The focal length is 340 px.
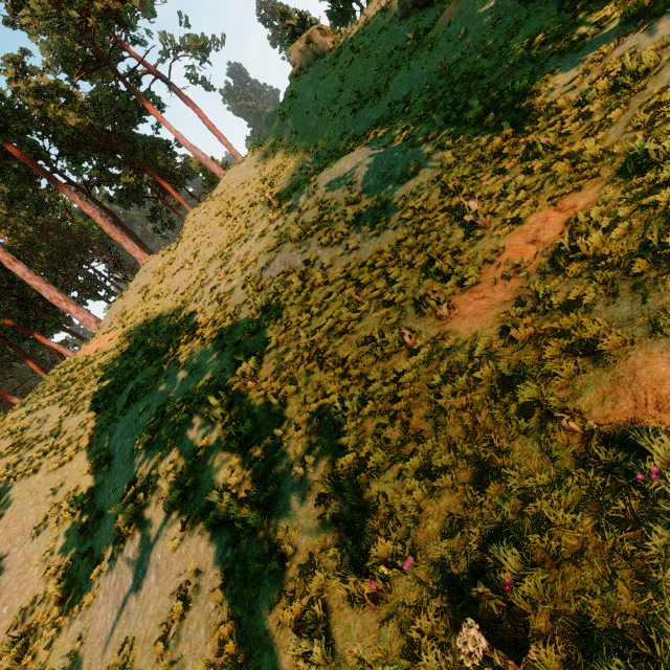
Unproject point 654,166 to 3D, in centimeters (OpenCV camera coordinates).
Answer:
(466, -245, 488)

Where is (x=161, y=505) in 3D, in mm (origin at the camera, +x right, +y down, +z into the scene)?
(-3683, 3616, 7121)

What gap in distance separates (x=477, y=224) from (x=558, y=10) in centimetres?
1033

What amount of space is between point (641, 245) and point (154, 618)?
9261 millimetres

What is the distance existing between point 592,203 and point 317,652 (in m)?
7.43

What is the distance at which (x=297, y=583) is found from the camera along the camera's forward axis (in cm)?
432

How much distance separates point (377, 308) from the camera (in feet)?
25.6

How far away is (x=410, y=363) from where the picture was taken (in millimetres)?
5805

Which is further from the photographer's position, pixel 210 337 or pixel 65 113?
pixel 65 113

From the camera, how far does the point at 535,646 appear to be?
2430 mm

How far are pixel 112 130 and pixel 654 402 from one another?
52.0 metres

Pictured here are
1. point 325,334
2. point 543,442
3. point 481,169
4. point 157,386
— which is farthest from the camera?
point 157,386

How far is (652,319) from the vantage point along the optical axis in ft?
11.4

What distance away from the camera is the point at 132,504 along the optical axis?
7.78m

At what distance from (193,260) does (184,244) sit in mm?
2836

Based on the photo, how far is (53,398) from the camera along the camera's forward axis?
49.2 feet

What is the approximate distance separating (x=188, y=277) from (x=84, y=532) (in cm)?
1359

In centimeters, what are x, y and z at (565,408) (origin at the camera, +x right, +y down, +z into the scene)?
(248, 79, 360)

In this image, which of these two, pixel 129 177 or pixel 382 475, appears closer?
pixel 382 475

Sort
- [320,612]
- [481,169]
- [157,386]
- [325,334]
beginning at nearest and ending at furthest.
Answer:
[320,612] < [325,334] < [481,169] < [157,386]

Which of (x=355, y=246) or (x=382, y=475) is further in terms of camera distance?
(x=355, y=246)

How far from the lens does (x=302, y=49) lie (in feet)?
84.9

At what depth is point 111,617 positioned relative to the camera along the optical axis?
648 centimetres
